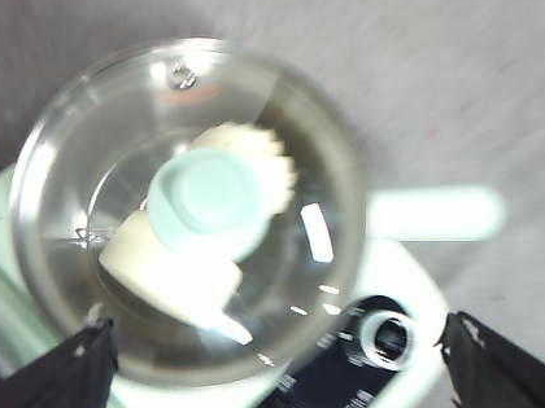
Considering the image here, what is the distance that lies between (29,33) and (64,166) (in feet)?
0.58

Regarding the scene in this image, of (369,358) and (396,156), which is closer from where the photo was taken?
(369,358)

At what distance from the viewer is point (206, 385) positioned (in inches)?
9.70

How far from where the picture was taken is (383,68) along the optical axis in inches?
17.46

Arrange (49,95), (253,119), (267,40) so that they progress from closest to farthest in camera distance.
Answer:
(253,119)
(49,95)
(267,40)

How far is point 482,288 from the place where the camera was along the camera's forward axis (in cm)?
43.2

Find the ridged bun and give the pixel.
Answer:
(270,158)

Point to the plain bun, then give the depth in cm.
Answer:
(170, 270), 26.3 cm

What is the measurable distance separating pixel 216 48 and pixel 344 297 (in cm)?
12.4

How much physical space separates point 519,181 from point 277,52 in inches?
8.30

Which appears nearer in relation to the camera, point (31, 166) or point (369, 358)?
point (31, 166)

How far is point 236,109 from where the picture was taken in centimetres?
27.5

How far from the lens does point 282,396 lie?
0.33 metres

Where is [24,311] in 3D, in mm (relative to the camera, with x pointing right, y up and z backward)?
(-121, -52, -291)

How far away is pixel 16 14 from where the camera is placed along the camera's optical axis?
1.293ft

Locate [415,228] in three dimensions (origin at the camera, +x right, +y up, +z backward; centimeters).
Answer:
(7.4, -1.3, -30.4)

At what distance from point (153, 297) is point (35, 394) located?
0.570 ft

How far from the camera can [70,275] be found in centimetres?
25.5

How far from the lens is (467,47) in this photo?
0.46m
